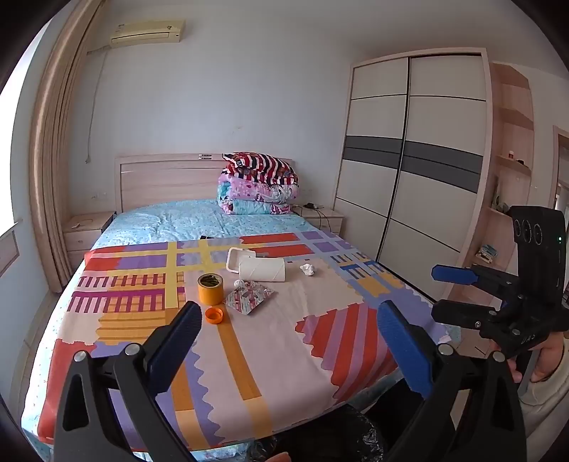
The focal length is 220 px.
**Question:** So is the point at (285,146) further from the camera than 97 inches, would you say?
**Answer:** no

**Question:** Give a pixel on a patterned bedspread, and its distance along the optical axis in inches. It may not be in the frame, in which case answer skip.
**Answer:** (249,355), 9.9 inches

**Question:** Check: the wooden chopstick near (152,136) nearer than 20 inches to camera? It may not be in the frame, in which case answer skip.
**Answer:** skip

